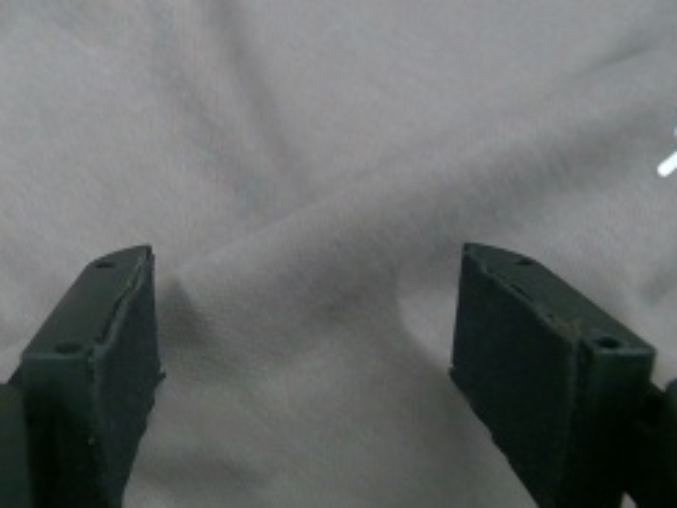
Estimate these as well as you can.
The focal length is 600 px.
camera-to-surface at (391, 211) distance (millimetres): 113
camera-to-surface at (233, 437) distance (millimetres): 114
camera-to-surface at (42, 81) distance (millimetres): 133
